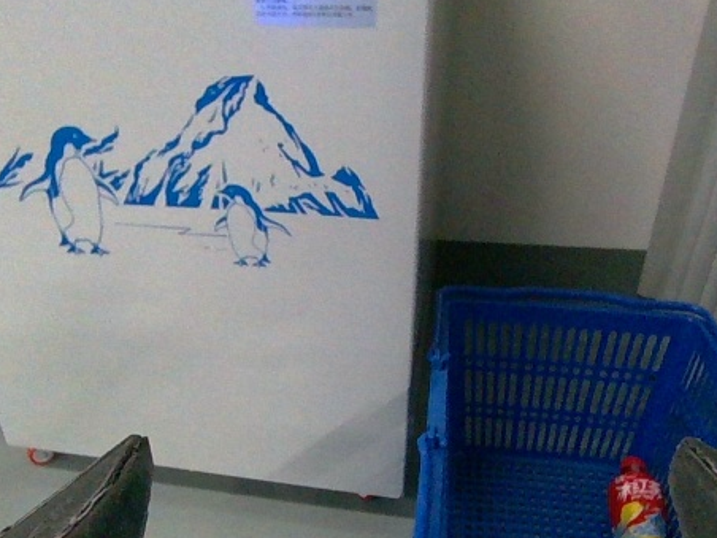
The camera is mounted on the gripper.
How far is the surface at x=330, y=230 from the blue basket near x=559, y=392, in cm? Digits only. -> 39.5
How far is the surface at x=207, y=173 from the surface at x=327, y=92, in cm? Digits only. -> 13.5
How far is the surface at x=37, y=135 from the surface at x=302, y=229, in cm? Digits only. -> 26.0
How far is the surface at x=394, y=75 from the surface at x=703, y=145, in cm? Digits only. -> 58.2
Estimate the distance between the camera and the surface at x=394, y=75. (Unit: cm) Digits only. -> 52.6
Which is closer to the camera if you compare the blue basket near x=559, y=392 and the surface at x=207, y=173? -> surface at x=207, y=173
